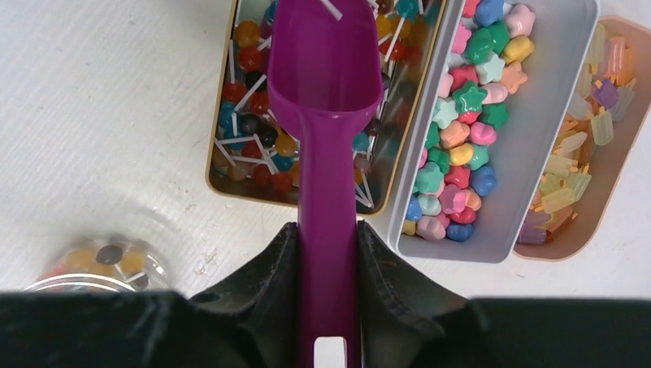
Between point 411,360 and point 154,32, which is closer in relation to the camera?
point 411,360

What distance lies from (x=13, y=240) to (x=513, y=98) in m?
0.366

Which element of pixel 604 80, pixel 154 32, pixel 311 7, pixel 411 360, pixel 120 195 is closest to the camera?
pixel 411 360

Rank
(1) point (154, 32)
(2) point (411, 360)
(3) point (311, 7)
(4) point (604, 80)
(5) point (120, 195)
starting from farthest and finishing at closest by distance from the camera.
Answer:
1. (4) point (604, 80)
2. (5) point (120, 195)
3. (1) point (154, 32)
4. (3) point (311, 7)
5. (2) point (411, 360)

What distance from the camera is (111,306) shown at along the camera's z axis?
0.109 feet

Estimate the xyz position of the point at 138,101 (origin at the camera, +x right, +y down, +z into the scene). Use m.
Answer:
(-0.118, -0.052, 0.223)

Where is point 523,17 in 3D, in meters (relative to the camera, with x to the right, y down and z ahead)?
(0.144, -0.121, 0.252)

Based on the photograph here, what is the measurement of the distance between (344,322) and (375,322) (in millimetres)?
41

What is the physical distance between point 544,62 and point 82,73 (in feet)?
1.004

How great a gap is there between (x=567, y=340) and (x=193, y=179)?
0.243 m

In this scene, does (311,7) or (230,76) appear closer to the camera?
(311,7)

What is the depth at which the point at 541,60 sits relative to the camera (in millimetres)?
251

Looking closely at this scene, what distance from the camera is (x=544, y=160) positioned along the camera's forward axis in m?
0.235

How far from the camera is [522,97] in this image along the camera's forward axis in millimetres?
263

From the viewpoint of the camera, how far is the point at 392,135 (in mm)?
245

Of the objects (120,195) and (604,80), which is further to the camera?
(604,80)

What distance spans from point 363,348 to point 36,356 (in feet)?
0.286

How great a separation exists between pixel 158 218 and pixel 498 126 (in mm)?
262

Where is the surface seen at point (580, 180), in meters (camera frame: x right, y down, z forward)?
(0.217, -0.003, 0.291)

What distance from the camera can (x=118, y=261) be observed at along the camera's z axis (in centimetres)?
23.8

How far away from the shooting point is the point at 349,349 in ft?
0.373

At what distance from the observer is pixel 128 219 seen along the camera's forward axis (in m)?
0.242

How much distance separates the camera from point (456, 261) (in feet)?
0.788
